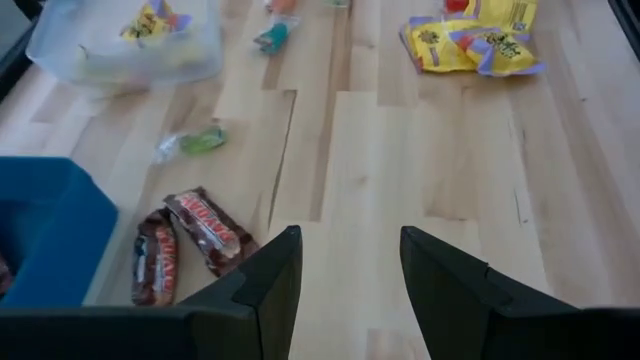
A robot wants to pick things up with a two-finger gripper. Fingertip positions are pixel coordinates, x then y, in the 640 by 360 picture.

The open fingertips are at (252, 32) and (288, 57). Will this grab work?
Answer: Yes

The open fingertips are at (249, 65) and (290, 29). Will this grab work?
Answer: No

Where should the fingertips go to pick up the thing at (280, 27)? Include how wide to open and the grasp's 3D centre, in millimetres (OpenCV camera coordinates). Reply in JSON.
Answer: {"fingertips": [[256, 30], [294, 51]], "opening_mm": 68, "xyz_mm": [-59, -176, 400]}

